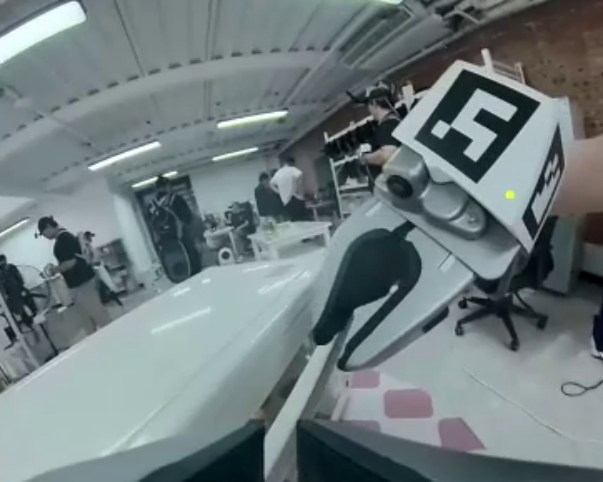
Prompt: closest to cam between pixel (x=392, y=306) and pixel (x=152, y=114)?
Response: Pixel (x=392, y=306).

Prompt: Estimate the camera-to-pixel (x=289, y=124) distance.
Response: 5.06m.

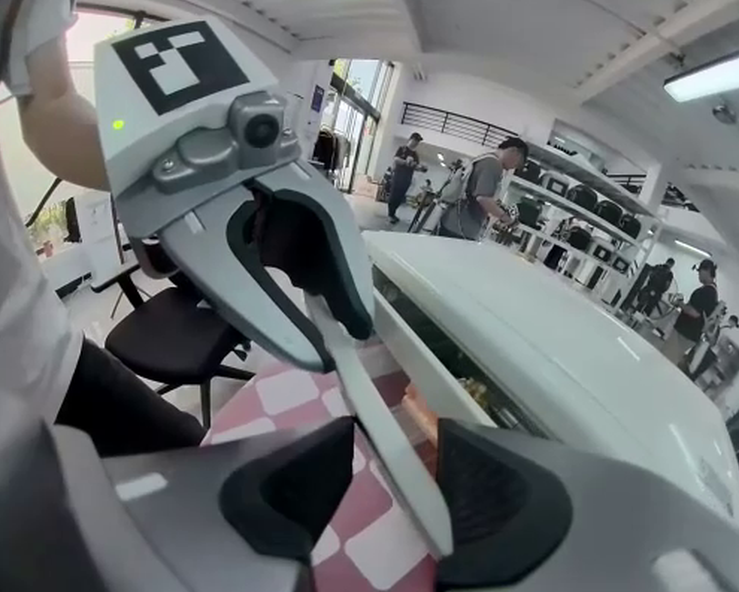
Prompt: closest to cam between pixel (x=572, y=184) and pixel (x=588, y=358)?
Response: Pixel (x=588, y=358).

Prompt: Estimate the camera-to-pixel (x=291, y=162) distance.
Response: 0.12m.

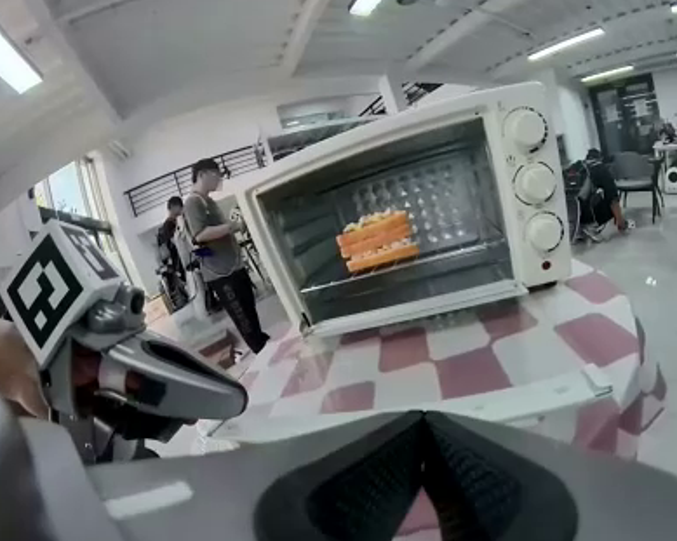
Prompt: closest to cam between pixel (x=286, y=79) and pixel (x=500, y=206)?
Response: Pixel (x=500, y=206).

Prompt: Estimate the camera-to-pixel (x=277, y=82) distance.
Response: 3.01m.

